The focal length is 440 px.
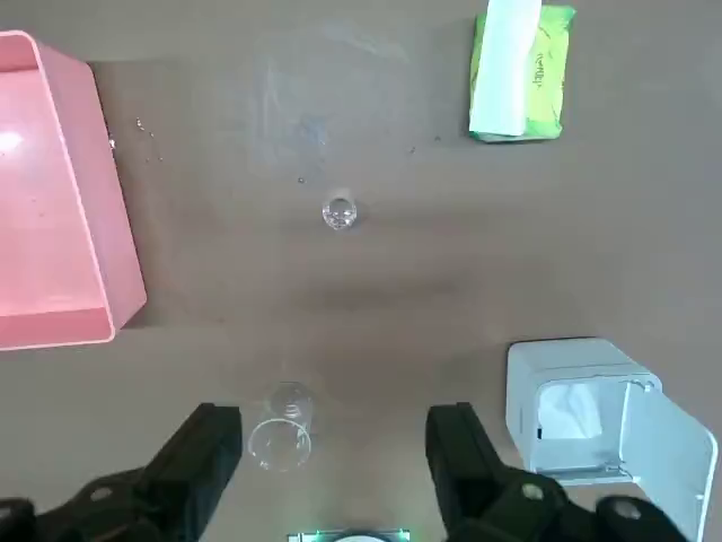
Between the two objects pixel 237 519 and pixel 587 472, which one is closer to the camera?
pixel 587 472

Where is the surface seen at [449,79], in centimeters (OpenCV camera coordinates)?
(10.0, -23.1, 51.1)

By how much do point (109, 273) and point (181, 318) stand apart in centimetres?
13.6

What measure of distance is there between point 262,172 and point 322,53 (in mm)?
155

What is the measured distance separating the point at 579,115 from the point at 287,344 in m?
0.47

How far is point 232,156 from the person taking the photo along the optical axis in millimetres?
535

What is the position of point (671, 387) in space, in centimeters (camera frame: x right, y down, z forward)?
(44.6, 16.3, 62.8)

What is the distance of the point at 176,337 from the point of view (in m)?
0.60

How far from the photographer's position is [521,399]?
0.55 meters

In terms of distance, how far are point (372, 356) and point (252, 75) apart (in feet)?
1.28

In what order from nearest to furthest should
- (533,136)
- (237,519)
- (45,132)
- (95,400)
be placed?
1. (533,136)
2. (45,132)
3. (95,400)
4. (237,519)

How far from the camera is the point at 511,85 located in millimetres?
451

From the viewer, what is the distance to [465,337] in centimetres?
60.4

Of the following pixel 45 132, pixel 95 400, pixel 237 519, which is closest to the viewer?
pixel 45 132

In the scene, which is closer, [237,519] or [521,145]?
[521,145]

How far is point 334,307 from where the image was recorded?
1.941ft

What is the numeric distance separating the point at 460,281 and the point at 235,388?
0.35 m

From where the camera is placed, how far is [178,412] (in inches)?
25.11

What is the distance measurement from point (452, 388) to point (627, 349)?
0.25m

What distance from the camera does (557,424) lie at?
585 mm

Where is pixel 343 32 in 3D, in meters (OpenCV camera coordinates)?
(-0.024, -0.279, 0.497)

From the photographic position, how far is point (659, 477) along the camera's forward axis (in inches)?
18.93

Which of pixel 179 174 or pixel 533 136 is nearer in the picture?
pixel 533 136
